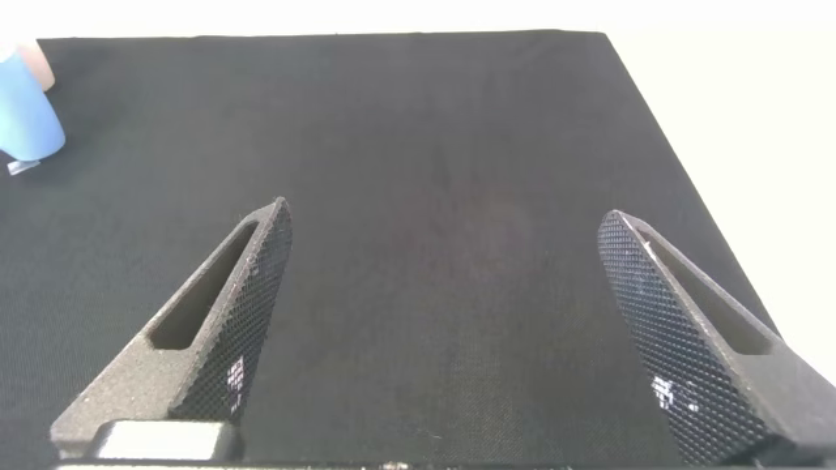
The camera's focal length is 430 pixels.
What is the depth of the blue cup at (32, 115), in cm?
45.0
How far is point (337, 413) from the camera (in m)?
0.286
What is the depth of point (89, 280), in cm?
35.9
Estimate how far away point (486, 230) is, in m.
0.383
